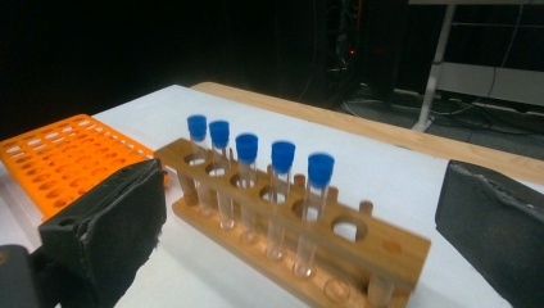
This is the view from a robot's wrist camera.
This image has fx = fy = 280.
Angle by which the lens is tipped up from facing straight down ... 57 deg
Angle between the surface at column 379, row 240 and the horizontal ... 1 deg
